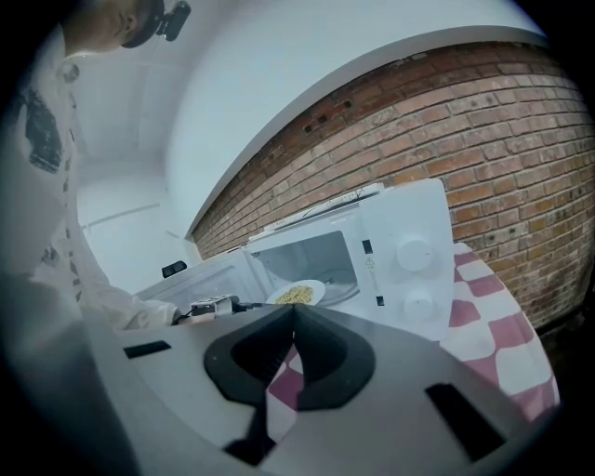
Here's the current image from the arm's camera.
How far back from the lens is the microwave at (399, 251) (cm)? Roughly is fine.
Looks like 13 cm.

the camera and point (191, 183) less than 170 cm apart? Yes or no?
Yes

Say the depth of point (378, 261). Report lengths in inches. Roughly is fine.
Close to 7 in.

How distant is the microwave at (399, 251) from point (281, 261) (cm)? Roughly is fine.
Close to 43 cm.

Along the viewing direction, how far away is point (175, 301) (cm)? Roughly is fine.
Close to 24 cm.

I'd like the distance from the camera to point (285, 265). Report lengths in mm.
Looks like 528 mm.

